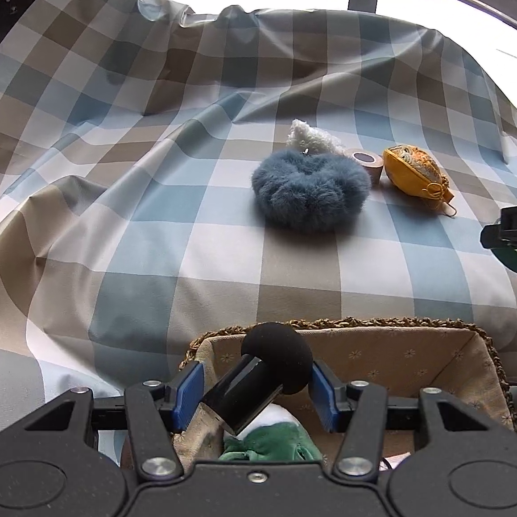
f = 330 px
- To put the green plush toy at (x=274, y=436) at the tan tape roll at (x=373, y=163), which way in the frame must it move? Answer with up or down.
- Up
- hey, quick one: if someone slid the green plush toy at (x=274, y=436) over to the yellow drawstring pouch at (x=410, y=167), would it be getting closer to the camera or farther from it?
- Farther
- To get the green plush toy at (x=274, y=436) over to the tan tape roll at (x=373, y=163), would it have to move closer to the camera or farther from the camera?
- Farther
- Can you tell me if the tan tape roll at (x=373, y=163) is right or left of the green plush toy at (x=274, y=436) in this shot?
- Right
- Does the blue fluffy scrunchie at (x=306, y=194) have a width smaller than 22 cm?
- Yes
